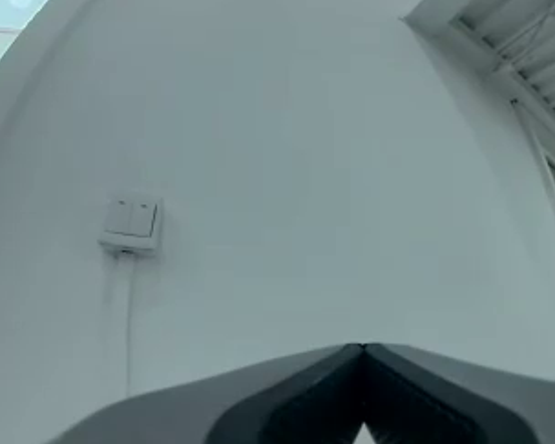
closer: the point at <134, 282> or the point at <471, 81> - The point at <134, 282>.
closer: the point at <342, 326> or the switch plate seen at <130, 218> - The switch plate seen at <130, 218>.
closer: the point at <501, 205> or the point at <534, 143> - The point at <501, 205>.
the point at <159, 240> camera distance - 45.6 centimetres.
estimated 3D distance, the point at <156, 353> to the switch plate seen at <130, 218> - 20.1 centimetres.
